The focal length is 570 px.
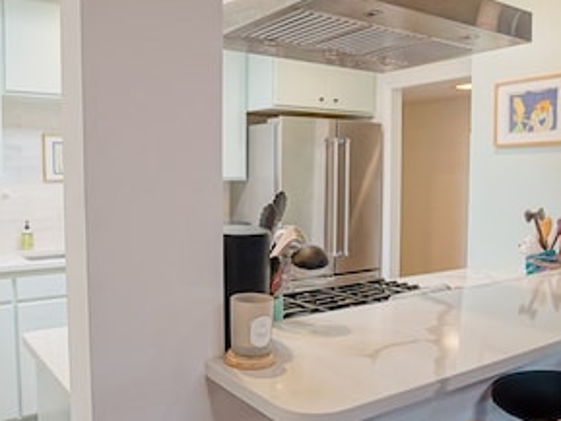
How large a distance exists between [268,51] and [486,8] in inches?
27.0

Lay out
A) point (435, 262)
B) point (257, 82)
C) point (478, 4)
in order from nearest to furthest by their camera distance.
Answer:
point (478, 4)
point (257, 82)
point (435, 262)

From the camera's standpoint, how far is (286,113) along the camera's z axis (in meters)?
3.99

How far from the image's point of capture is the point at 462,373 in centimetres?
124

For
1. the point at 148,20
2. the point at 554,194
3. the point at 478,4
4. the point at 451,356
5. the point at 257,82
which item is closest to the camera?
the point at 148,20

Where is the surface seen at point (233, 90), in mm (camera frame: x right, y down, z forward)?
(-328, -825, 3974)

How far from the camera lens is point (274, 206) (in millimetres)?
1534

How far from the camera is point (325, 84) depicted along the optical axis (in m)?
3.96

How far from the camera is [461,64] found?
3389 millimetres

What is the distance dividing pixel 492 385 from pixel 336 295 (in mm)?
603

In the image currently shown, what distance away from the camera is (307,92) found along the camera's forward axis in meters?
3.91

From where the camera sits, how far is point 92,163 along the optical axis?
1073 mm

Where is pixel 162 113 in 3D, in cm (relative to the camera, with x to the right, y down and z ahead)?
(-24, -19, 115)

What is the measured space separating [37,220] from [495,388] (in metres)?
2.92

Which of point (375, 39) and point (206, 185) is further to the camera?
point (375, 39)

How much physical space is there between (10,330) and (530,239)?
8.89 ft

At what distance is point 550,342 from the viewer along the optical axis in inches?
58.8

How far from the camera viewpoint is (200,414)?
121cm

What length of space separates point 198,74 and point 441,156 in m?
4.58

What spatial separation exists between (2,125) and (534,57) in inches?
117

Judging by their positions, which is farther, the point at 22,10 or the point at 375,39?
the point at 22,10

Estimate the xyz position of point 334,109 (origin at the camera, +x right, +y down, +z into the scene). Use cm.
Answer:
(37, -70, 404)

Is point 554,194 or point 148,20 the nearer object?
point 148,20
